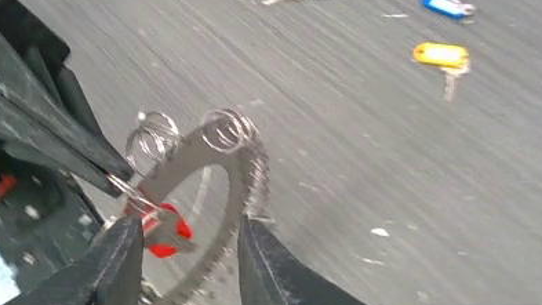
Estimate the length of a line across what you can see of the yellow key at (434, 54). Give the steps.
Real size ~ 5.1 cm
Endpoints: (414, 53), (468, 58)
Size in the image = sqrt((468 - 414)**2 + (58 - 53)**2) = 54 px
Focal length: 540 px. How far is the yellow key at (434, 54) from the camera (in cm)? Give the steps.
Depth = focal length * real size / size in the image = 540 * 5.1 / 54 = 51.0 cm
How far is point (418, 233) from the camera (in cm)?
46.9
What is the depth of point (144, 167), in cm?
24.7
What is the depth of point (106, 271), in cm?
10.4
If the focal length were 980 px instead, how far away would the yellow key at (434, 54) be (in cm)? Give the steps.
Depth = focal length * real size / size in the image = 980 * 5.1 / 54 = 92.6 cm
